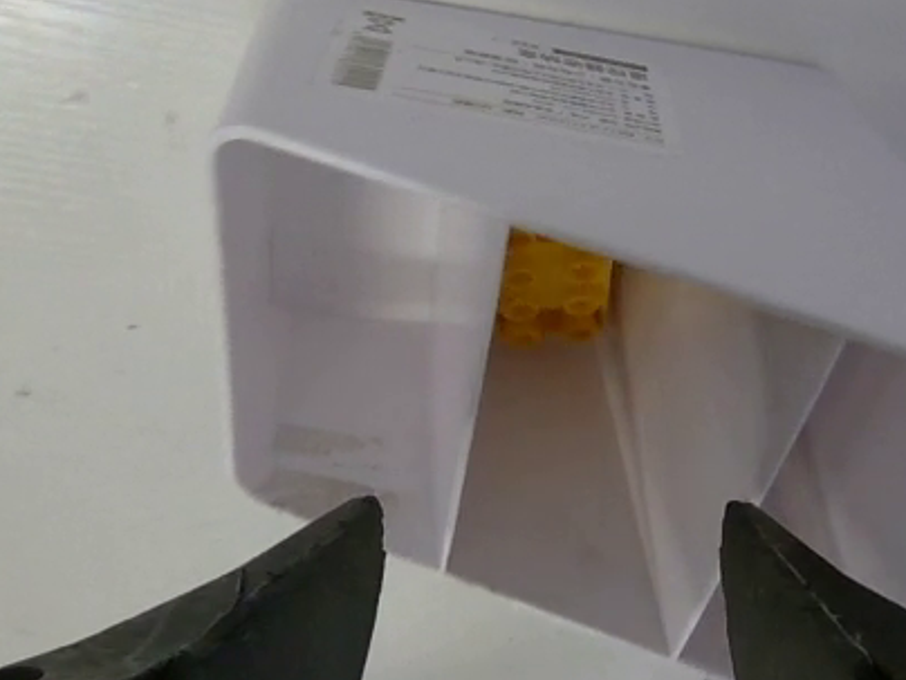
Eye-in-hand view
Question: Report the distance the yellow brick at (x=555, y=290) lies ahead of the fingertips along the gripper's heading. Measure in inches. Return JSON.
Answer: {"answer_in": 3.6}

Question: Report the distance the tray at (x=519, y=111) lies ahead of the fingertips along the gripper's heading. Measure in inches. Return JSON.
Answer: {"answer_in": 2.6}

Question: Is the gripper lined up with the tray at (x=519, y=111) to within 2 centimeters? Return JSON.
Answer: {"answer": false}

